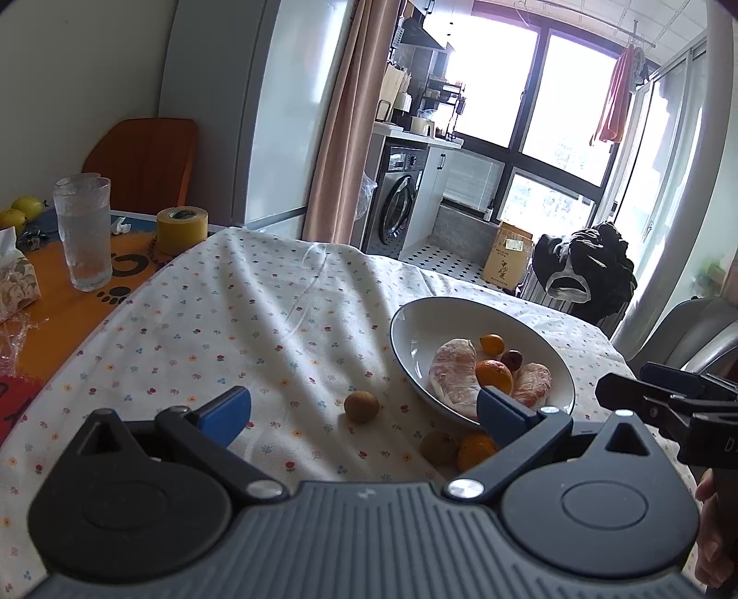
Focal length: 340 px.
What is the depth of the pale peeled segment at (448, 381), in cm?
31.0
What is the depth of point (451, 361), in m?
0.312
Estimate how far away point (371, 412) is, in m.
0.263
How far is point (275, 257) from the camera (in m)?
0.484
